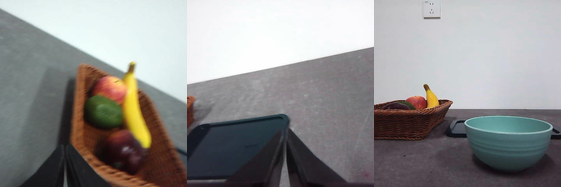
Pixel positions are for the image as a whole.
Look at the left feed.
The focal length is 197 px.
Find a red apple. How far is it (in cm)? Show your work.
Location: (110, 89)
Edges: (96, 83), (126, 93)
Apparent span = √((126 - 96)² + (93 - 83)²) = 32 px
Actual span ≈ 6.2 cm
Distance from the camera = focal length × actual span / apparent span = 197 × 6.2 / 32 = 38.2 cm
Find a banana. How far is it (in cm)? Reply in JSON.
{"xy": [134, 107], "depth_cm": 40.4}
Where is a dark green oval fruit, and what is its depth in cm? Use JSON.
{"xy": [103, 112], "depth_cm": 34.4}
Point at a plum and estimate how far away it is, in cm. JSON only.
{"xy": [121, 150], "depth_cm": 28.7}
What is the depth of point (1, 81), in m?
0.361
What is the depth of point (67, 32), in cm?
67.7
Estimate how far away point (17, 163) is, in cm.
25.1
